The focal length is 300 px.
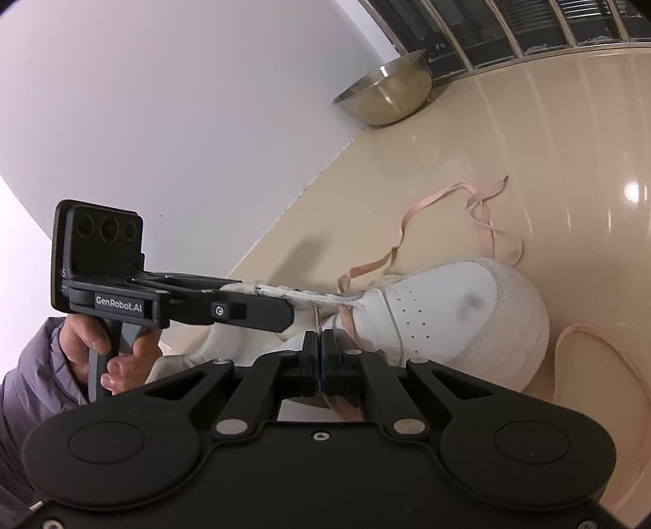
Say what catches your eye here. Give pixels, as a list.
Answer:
- shoe (447,309)

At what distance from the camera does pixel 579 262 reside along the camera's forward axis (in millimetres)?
140

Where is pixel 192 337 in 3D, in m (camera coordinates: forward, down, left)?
(0.404, 0.100, 0.185)

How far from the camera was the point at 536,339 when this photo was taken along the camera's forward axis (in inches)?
3.73

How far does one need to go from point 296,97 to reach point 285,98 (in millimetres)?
27

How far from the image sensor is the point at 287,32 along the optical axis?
0.491 metres

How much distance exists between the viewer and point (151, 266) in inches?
16.98

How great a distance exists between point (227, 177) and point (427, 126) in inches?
13.45

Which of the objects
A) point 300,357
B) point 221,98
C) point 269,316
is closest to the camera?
point 300,357

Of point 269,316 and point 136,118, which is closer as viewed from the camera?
point 269,316

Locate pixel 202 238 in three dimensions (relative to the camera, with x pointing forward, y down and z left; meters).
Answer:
(0.476, -0.049, 0.194)

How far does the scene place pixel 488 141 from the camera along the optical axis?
295 millimetres

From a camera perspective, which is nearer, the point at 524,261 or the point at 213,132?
the point at 524,261

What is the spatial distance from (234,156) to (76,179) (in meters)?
0.274

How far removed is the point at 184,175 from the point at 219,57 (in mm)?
236

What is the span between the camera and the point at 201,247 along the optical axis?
0.476 metres

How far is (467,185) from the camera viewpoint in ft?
0.867

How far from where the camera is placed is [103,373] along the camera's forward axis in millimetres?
167
